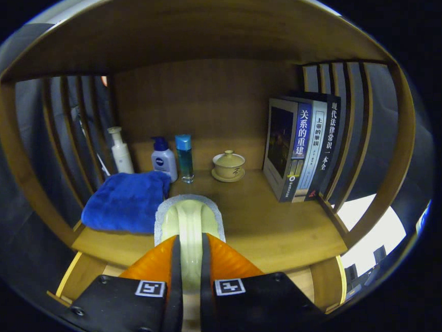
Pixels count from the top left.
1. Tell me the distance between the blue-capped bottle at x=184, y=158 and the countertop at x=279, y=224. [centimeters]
Straight line: 28.8cm.
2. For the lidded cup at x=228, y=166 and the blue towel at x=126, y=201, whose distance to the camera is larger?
The lidded cup is further.
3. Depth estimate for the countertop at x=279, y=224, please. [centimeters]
It's about 30.5cm away.
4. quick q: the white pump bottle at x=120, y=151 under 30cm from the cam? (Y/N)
N
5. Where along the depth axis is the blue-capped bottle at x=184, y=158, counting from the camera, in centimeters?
Approximately 41.6cm.
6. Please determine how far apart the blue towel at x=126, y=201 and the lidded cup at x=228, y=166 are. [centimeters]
approx 25.4cm
